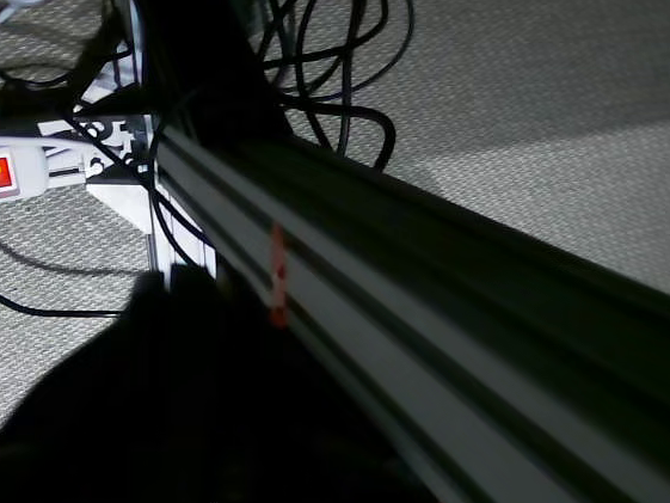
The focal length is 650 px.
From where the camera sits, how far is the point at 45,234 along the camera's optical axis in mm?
672

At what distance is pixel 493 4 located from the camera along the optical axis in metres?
0.783

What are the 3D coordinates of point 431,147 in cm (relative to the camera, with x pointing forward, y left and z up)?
(81.6, -10.3, 11.7)

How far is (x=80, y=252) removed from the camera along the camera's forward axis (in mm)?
695

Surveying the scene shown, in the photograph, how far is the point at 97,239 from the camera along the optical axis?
0.696m

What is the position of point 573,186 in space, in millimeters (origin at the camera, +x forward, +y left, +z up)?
(914, -285, 75)

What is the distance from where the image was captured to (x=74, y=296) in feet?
2.336

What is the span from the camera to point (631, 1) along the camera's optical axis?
2.773 feet

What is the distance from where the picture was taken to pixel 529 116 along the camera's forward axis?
85.1cm

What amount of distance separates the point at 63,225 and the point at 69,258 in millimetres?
41

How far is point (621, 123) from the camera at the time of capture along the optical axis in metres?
0.903

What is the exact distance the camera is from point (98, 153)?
1.948 feet

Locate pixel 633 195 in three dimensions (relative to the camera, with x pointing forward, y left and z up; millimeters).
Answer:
(952, -367, 65)

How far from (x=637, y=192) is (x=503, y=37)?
0.298m
